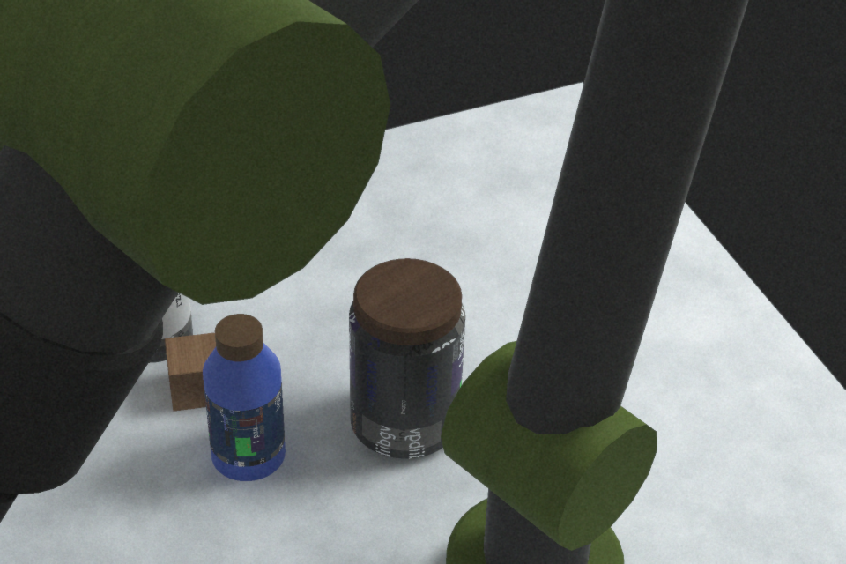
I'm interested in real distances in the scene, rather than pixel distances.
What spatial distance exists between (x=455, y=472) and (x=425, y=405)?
2.40 inches

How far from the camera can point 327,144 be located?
422 millimetres

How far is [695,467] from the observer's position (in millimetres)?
1064

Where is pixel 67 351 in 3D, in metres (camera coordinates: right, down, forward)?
(-0.100, 0.019, 0.439)

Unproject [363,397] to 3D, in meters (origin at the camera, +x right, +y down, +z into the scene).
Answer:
(-0.039, 0.076, 1.033)

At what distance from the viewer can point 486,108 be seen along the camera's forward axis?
1.359 metres

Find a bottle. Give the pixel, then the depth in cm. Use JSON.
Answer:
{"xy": [244, 401], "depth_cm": 99.3}

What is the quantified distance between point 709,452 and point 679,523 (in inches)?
2.67

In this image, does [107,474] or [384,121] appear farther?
[107,474]

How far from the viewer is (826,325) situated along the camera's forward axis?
2.431m

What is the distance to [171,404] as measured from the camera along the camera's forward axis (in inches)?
43.13

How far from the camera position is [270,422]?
101.8 centimetres

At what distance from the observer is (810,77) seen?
9.581 ft

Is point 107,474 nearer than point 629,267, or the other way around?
point 629,267

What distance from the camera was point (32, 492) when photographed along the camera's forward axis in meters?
0.470

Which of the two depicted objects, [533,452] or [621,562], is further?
[621,562]

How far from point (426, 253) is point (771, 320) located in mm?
267

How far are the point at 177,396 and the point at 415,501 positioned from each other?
0.183 m
